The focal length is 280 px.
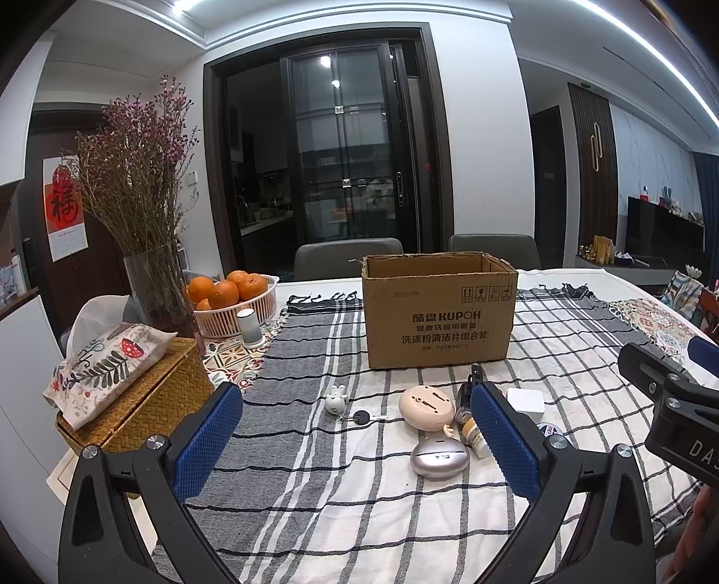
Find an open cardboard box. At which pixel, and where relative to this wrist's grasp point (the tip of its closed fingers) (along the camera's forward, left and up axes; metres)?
[438, 310], offset (0.247, -0.116, 0.028)

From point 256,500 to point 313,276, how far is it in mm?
756

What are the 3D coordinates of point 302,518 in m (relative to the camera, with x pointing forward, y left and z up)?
(0.209, 0.053, -0.210)

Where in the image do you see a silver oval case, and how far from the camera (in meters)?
[440, 456], 0.241 meters

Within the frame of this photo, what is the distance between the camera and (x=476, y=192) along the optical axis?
1471 mm

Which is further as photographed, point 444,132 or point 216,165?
point 216,165

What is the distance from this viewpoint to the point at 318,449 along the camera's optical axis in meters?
0.295

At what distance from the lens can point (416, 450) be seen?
25.7 cm

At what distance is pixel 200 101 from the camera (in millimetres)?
1300

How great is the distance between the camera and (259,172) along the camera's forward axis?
10.807 feet

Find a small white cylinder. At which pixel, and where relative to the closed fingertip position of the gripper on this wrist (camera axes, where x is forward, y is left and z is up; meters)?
[247, 326], offset (0.387, 0.214, -0.006)

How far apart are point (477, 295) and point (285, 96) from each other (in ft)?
5.965

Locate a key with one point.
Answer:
(361, 418)

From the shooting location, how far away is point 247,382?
16.73 inches

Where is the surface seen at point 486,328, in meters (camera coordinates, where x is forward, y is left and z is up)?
(0.383, -0.197, -0.034)

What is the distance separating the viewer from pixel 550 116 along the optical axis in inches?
81.04

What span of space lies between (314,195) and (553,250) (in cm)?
288.3

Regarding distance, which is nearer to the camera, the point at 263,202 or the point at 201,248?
the point at 201,248

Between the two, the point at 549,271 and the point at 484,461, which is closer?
the point at 484,461

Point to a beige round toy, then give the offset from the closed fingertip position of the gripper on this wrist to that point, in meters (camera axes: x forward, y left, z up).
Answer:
(426,402), offset (0.175, -0.084, -0.080)

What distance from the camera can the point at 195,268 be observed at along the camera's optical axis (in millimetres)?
1803

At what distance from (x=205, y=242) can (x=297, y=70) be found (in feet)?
4.522

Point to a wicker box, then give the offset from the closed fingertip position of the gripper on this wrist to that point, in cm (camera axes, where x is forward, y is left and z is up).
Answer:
(143, 404), offset (11.9, 26.2, -8.8)
